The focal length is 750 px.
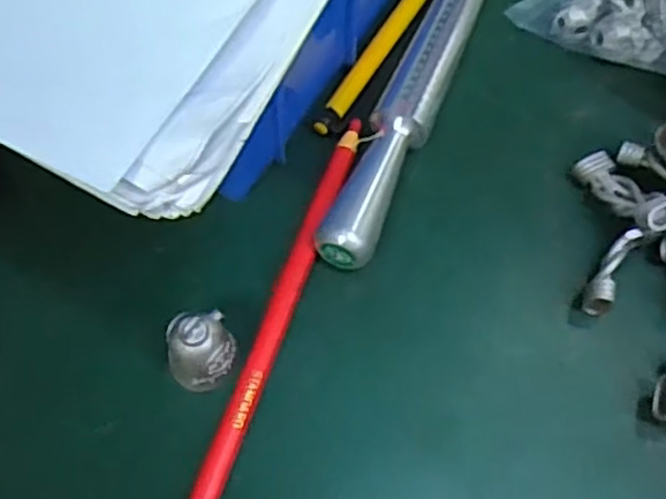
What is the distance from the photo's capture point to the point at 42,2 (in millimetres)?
207

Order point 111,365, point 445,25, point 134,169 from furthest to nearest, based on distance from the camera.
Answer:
point 445,25 > point 111,365 > point 134,169

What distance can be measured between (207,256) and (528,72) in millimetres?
159

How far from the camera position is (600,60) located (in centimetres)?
32.9

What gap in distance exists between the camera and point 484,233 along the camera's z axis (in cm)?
29.3

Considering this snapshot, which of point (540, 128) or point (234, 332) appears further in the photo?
point (540, 128)

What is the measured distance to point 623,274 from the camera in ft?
0.945

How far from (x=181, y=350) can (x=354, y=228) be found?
3.00 inches

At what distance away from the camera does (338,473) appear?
0.844ft

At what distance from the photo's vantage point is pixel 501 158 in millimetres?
309

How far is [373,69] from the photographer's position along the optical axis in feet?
1.037

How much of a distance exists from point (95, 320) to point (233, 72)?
12.7 centimetres

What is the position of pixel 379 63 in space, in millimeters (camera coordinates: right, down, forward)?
(19, -78, 317)

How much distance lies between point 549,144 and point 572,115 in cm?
1.8

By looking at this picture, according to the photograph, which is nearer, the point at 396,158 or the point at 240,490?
the point at 240,490

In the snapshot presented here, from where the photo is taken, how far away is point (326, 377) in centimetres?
26.6

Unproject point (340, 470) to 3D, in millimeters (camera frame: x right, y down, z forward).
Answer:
(3, 77, 258)

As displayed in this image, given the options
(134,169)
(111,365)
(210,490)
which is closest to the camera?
(134,169)

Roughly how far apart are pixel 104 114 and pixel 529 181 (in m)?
0.176

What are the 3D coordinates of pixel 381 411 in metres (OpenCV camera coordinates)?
(0.017, 0.058, 0.266)

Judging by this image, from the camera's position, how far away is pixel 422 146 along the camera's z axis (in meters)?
0.307

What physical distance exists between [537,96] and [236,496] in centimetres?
20.4

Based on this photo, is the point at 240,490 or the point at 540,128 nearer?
the point at 240,490
